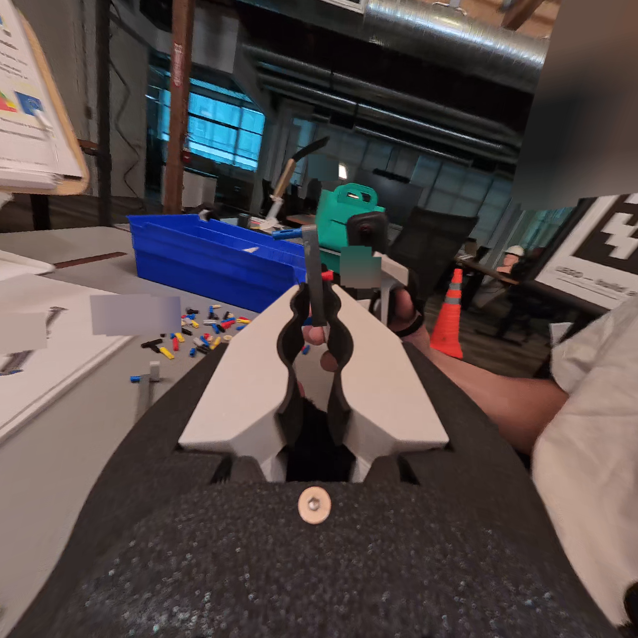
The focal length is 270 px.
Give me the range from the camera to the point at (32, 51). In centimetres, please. 35.4 cm
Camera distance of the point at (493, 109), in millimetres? 4471 mm
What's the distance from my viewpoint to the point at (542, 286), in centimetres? 57.9 cm
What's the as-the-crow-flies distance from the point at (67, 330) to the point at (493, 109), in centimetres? 632.8 cm
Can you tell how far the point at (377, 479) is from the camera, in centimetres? 5.7 cm
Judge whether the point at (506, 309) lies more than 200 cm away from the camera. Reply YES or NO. YES
